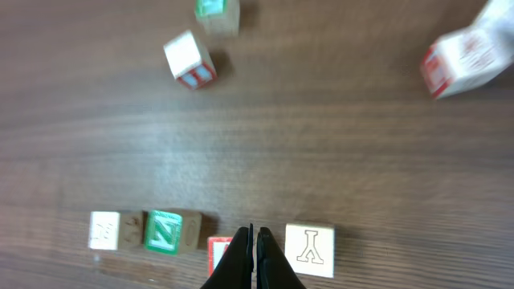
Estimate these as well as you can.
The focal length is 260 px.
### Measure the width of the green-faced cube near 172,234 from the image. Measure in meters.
Probably around 0.041m.

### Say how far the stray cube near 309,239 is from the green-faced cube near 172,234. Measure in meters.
Around 0.101m.

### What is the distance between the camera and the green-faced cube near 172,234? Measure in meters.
Roughly 0.194m.

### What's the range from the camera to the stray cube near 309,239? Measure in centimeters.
The stray cube near 309,239 sits about 16.4cm away.

